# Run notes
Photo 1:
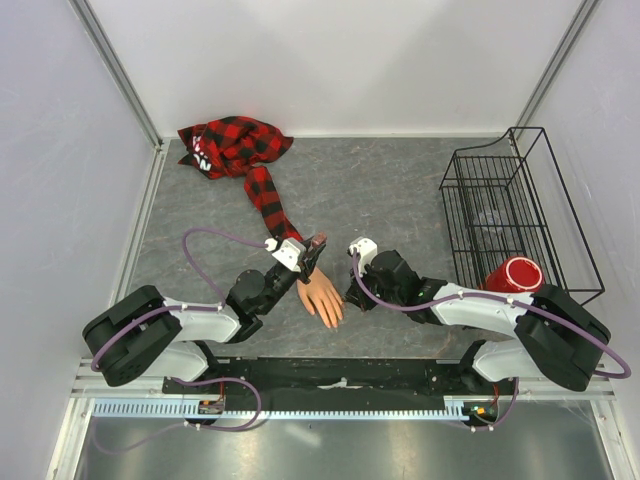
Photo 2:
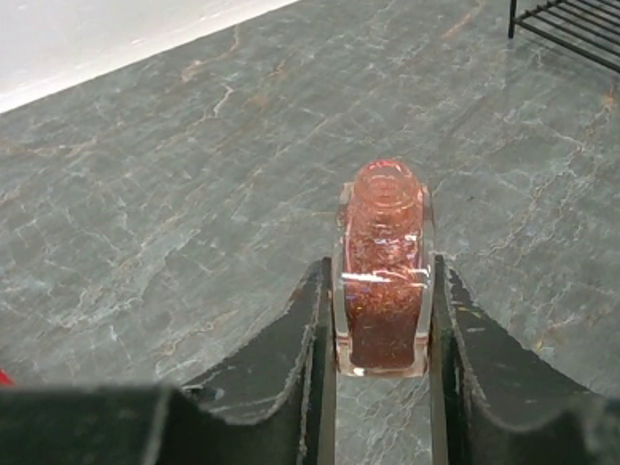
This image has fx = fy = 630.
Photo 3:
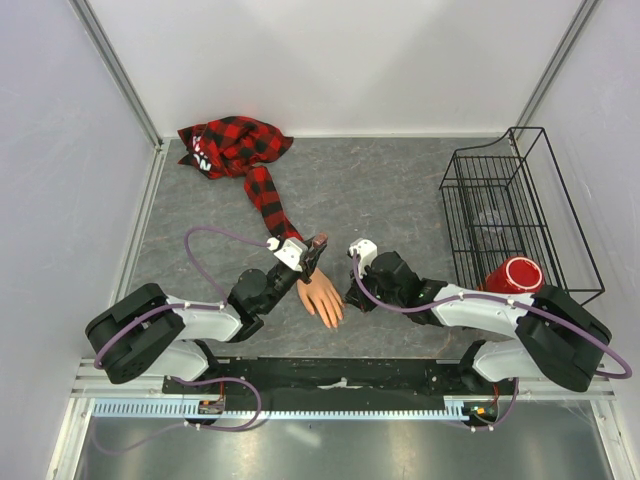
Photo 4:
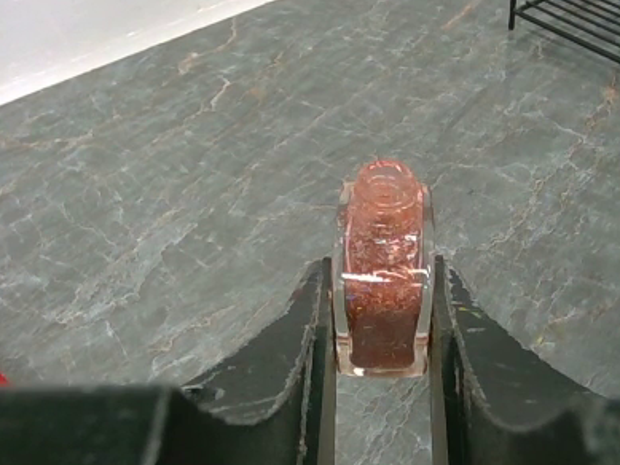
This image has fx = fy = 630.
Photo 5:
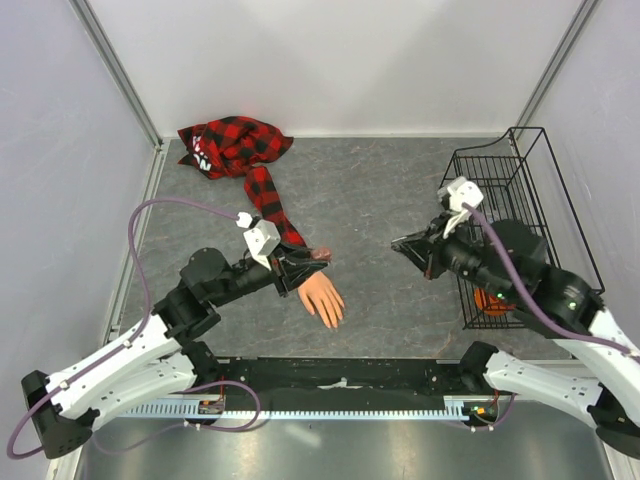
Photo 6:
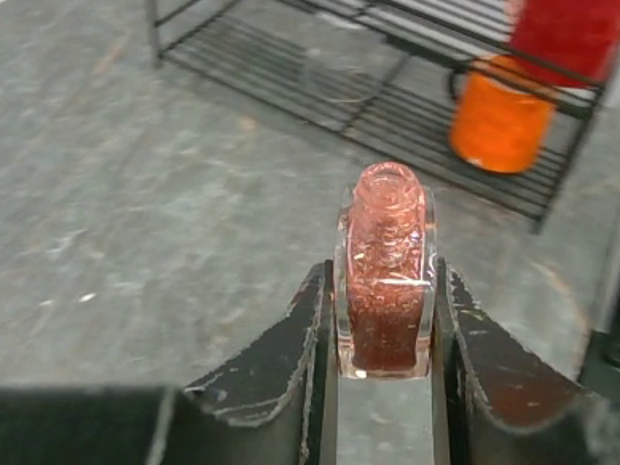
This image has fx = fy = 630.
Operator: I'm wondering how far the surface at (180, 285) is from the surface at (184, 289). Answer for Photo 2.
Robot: 0.4 cm
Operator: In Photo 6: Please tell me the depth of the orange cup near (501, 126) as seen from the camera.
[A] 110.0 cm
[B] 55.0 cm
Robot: B
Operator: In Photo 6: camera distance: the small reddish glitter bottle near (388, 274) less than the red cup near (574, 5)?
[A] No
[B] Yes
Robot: B
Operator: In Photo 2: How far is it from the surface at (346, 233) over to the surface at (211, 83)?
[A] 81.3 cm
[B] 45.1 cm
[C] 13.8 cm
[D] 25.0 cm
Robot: B
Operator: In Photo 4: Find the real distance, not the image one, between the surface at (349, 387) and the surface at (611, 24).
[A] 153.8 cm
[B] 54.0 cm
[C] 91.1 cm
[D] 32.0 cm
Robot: B
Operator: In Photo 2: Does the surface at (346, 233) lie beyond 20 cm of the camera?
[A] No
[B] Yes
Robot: A
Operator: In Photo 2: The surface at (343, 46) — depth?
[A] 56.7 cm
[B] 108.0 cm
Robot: A
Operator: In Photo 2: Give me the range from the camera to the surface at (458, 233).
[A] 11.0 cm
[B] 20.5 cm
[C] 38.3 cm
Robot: C
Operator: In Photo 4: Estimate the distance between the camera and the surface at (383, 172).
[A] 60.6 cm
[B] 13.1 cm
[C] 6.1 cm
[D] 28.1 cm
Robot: B
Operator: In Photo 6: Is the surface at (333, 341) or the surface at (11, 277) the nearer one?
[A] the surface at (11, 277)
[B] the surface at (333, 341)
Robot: B
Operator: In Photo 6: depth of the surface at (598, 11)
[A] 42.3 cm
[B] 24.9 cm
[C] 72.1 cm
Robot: A
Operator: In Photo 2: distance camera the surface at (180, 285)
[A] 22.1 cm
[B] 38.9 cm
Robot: B
